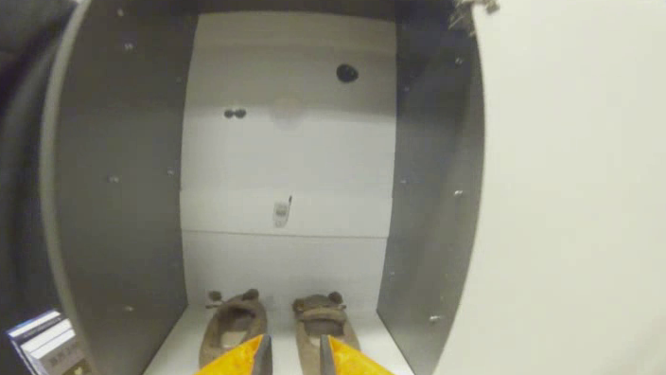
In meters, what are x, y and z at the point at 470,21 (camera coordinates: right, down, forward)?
(0.133, -0.185, 0.234)

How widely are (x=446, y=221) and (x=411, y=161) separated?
139 millimetres

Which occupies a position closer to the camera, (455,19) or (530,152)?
(530,152)

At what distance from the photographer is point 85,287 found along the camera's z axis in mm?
187

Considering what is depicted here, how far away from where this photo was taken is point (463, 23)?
0.815 feet

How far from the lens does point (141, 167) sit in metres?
0.309

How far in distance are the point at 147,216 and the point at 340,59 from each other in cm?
40.0

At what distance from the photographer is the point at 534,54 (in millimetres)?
162

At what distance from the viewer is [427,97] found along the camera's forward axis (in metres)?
0.362

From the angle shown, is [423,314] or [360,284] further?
[360,284]

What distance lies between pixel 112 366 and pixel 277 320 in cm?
28.4

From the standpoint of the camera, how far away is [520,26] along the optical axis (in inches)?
6.59

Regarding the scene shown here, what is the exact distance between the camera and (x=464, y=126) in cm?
27.2

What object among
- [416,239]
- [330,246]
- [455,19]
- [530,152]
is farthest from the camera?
[330,246]

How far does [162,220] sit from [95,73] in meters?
0.252

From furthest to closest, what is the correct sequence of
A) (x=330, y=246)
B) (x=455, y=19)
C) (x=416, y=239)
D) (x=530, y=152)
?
(x=330, y=246), (x=416, y=239), (x=455, y=19), (x=530, y=152)

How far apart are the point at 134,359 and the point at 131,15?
0.426 meters

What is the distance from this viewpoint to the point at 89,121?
0.639 ft

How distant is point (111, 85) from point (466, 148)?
33.8 centimetres

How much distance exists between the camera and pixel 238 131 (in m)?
0.464

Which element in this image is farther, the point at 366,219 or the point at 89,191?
the point at 366,219

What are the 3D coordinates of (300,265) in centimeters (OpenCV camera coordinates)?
(-5.3, 14.5, 48.8)

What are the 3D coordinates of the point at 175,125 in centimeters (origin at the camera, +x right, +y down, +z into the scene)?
(-22.9, -11.1, 40.9)
